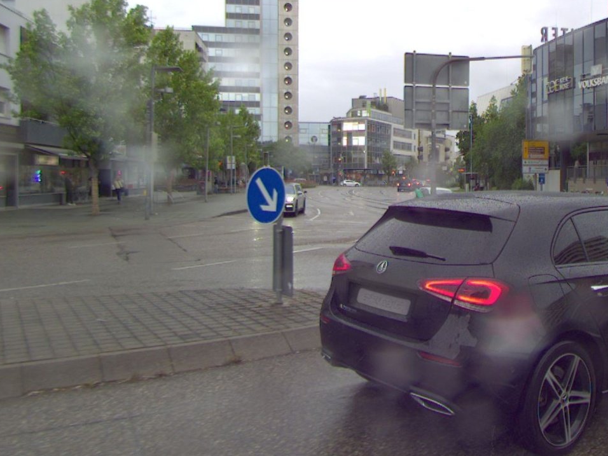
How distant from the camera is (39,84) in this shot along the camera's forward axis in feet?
85.9

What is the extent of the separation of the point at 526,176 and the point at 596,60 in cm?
2058

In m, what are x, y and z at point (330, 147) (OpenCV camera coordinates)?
(0.31, -0.85, 6.82)

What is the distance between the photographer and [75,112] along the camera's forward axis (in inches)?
1037

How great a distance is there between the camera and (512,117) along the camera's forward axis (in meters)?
58.9

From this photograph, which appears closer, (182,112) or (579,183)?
(182,112)

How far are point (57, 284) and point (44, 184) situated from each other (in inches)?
1251

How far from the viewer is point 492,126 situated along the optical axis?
60634 mm

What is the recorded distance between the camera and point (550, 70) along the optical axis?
168 ft

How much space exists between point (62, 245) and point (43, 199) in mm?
23801

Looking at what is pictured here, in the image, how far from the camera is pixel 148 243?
47.6 ft

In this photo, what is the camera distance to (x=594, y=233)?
3.79 metres

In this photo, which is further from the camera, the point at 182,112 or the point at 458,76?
the point at 182,112

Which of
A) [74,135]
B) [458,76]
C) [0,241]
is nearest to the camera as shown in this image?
[0,241]

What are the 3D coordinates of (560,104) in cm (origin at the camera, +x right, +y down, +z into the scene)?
(1849, -852, 4254)

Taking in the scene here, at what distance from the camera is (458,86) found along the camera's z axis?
2054 cm

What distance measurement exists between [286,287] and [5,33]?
97.2 ft

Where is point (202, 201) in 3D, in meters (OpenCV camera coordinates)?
(-1.01, -0.27, 6.73)

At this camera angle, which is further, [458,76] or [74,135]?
[74,135]

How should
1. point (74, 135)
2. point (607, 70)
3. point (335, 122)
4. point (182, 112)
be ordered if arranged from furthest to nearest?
point (182, 112)
point (607, 70)
point (74, 135)
point (335, 122)

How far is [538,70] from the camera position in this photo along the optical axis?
45745mm

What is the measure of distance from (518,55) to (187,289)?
18.1m

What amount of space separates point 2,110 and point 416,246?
32318 mm
